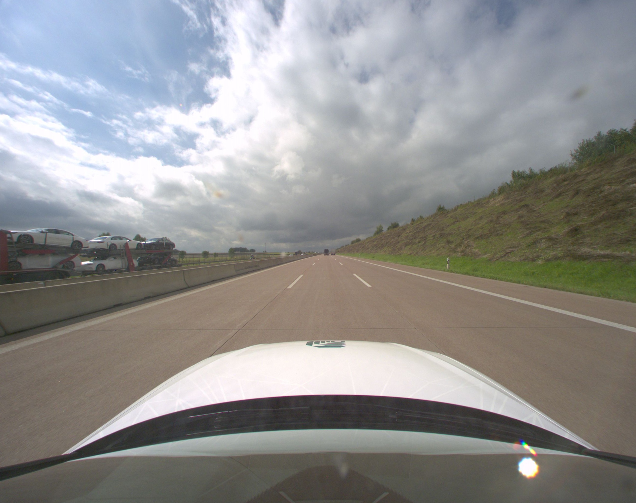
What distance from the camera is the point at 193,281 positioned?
11337 millimetres

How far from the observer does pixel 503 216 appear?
26.4 meters

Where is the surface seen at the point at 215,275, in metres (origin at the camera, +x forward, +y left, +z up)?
(13.65, 6.12, -1.42)

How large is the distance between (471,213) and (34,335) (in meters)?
43.8

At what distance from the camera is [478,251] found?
2234 cm

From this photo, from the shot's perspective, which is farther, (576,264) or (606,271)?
(576,264)

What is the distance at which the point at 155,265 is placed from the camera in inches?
1080

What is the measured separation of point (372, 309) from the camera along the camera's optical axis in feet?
20.5

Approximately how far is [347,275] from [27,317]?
12665 millimetres

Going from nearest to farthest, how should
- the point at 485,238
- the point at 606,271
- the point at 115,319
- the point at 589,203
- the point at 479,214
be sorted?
the point at 115,319, the point at 606,271, the point at 589,203, the point at 485,238, the point at 479,214

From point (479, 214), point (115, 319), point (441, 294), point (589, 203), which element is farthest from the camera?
point (479, 214)

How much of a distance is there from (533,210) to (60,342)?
30.8m

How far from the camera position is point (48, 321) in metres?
5.29

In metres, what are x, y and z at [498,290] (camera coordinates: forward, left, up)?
(8.82, -6.52, -1.48)

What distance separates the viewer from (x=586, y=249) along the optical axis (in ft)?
42.6

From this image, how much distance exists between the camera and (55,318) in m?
5.44

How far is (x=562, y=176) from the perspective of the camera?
2556 cm

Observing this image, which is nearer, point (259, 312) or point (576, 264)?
point (259, 312)

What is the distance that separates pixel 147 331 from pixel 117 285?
3766 mm

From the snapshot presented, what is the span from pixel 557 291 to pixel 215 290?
12.9 meters

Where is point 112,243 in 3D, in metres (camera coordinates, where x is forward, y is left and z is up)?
(21.17, 18.64, 0.63)

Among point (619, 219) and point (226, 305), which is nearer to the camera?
point (226, 305)

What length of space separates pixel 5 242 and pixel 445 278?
2471cm
